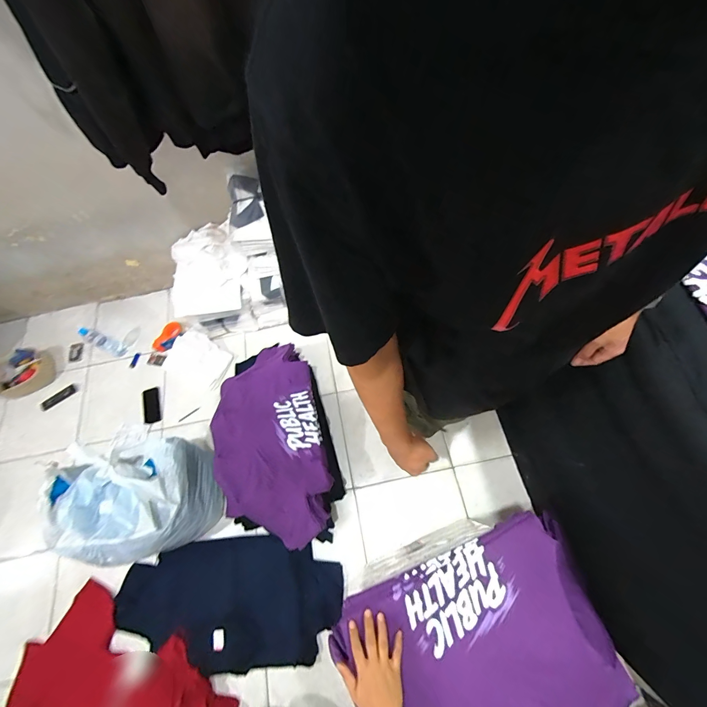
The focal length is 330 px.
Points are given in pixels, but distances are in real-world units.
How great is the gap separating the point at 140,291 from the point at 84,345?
1.145ft

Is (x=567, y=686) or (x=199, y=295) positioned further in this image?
(x=199, y=295)

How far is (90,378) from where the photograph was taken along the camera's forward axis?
57.25 inches

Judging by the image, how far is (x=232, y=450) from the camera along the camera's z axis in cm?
108.6

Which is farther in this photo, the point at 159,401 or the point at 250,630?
the point at 159,401

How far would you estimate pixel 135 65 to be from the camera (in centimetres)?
69.0

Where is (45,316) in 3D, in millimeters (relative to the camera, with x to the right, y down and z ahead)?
(-1443, -173, 1546)

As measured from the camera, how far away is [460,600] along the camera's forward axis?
2.432 ft

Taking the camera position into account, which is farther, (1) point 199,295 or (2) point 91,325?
(2) point 91,325

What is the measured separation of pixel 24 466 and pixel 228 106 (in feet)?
5.01

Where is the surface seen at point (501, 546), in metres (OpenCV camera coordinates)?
(0.348, 0.454, 0.776)

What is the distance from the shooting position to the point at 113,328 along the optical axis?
4.837ft

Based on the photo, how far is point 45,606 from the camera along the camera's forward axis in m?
1.17

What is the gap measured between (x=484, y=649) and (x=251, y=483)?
0.73 metres

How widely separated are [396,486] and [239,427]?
63.5 cm

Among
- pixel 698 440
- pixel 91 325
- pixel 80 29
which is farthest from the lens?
pixel 91 325

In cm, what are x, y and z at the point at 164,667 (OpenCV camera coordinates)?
(-57.5, 95.7, 100.6)

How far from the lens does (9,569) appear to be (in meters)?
1.22

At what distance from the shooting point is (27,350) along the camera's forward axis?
1394 mm

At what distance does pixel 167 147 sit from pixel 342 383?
1.04 meters

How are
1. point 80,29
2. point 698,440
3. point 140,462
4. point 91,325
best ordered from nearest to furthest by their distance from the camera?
1. point 698,440
2. point 80,29
3. point 140,462
4. point 91,325

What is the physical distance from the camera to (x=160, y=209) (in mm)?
1274

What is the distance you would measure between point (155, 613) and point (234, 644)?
0.29 meters
